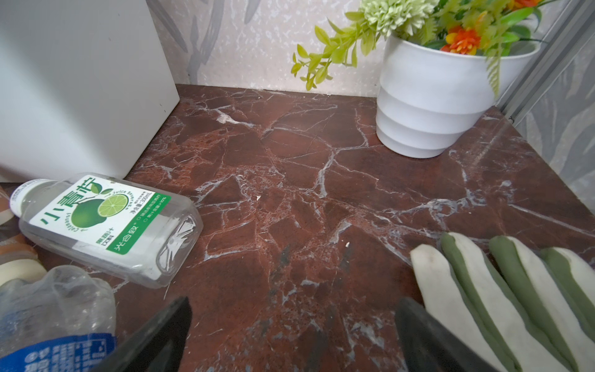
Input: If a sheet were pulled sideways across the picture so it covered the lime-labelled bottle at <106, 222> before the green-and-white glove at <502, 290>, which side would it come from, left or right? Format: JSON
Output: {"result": "left"}
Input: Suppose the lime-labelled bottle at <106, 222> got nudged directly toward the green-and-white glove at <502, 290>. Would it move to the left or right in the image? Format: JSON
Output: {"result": "right"}
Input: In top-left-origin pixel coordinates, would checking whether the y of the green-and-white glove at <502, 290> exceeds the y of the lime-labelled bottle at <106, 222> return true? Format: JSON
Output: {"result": "yes"}
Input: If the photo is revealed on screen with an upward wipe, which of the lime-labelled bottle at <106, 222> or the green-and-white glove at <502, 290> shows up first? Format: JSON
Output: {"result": "the green-and-white glove"}
